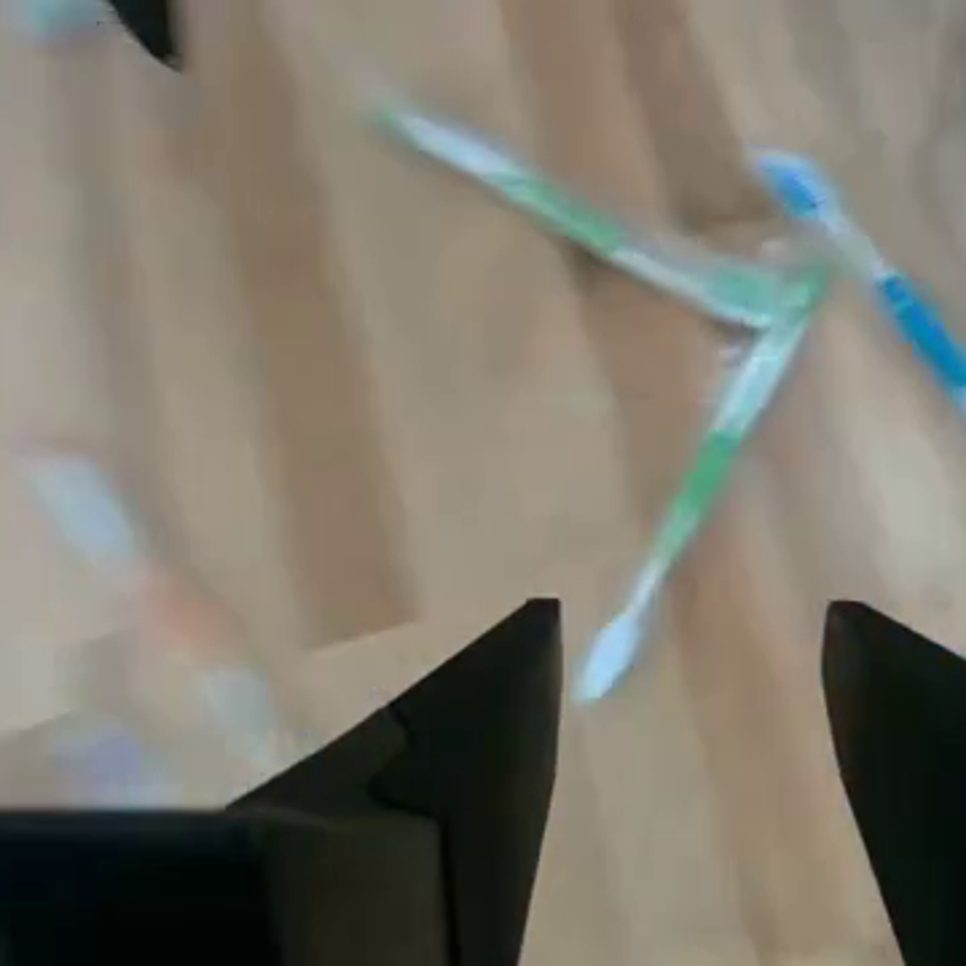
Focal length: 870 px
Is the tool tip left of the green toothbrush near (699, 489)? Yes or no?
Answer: yes
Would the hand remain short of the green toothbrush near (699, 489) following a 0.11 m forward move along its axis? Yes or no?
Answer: yes
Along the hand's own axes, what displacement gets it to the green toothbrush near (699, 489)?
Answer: right: 0.021 m; down: 0.059 m; forward: 0.207 m
